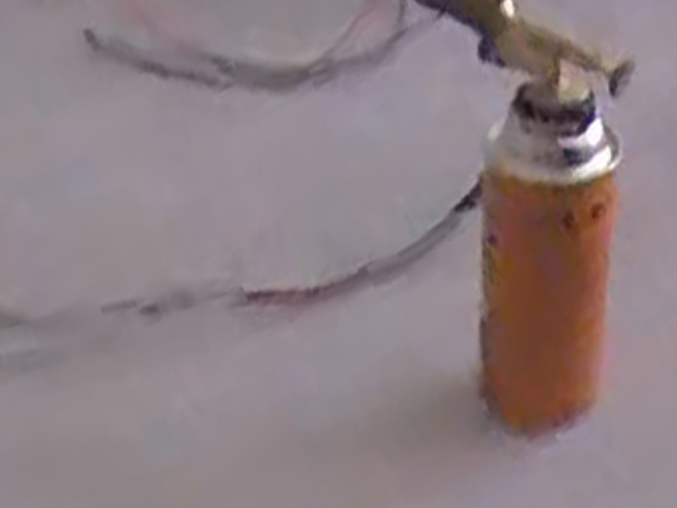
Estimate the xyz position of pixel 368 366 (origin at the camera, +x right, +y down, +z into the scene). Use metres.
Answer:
(0.019, 0.072, 1.012)

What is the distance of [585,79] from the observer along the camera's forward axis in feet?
2.466

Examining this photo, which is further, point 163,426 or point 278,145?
point 278,145

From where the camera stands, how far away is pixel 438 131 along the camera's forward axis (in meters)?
1.345

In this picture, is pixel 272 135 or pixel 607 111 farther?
pixel 272 135

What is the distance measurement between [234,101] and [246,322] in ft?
0.671

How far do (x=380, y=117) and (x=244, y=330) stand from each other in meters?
0.387

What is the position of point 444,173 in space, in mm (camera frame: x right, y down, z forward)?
(93, -70, 1372)

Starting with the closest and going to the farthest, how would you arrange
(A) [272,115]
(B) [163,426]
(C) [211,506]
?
(C) [211,506], (B) [163,426], (A) [272,115]

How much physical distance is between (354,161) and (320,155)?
4.9 centimetres

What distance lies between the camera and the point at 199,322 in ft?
3.018

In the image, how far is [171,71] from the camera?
1.012m

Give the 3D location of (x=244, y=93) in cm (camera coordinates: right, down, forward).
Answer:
(-6.5, -11.0, 108.2)

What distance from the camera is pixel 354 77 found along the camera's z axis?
4.091ft

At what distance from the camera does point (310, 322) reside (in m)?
0.963

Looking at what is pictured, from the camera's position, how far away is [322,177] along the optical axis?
3.974ft

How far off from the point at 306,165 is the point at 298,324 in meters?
0.253

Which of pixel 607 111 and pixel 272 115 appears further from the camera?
pixel 272 115

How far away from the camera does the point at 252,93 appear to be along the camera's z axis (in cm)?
109.2

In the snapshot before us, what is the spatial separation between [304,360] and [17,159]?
212mm

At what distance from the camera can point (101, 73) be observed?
0.931 meters

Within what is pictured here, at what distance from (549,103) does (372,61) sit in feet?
1.658

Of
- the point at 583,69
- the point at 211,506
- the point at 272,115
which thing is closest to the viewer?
the point at 583,69
